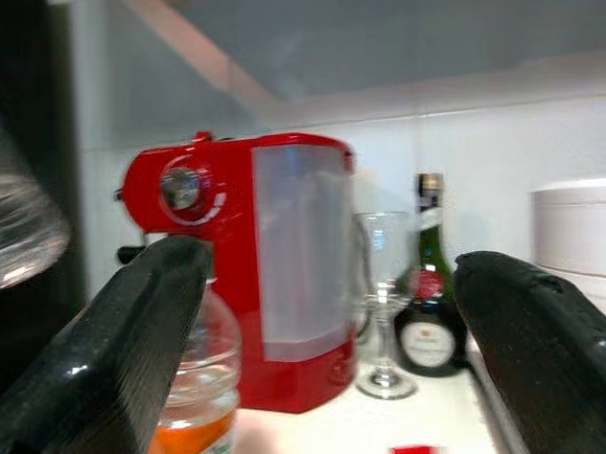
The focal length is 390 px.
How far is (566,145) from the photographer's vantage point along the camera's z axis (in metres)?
0.510

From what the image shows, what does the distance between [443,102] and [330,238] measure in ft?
0.932

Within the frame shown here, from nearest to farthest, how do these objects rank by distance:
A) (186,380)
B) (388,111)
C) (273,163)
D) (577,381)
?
(577,381), (186,380), (273,163), (388,111)

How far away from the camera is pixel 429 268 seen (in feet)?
1.461

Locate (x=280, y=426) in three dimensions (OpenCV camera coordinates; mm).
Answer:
(-22, 196, 382)

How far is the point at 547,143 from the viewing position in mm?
516

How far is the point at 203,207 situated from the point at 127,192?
0.112 m

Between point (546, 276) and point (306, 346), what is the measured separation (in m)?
0.354

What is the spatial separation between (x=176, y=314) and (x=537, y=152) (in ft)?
1.867

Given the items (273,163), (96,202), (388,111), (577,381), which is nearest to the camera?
(577,381)

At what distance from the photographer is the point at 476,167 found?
21.23 inches

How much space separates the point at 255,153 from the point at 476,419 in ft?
1.112

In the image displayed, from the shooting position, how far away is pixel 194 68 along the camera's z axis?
0.676 meters

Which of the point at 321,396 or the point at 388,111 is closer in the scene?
the point at 321,396

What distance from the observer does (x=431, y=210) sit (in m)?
0.472

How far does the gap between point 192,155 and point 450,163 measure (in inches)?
13.92

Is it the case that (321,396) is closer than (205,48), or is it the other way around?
(321,396)

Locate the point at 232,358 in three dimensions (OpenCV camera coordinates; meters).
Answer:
(-0.040, 0.075, 0.220)

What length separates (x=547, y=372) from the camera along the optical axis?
68 mm

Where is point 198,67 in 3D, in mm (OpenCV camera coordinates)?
(-183, -279, 673)

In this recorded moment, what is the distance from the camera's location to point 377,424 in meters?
0.375

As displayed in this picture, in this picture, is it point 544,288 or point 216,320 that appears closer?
point 544,288

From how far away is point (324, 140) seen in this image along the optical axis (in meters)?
0.417
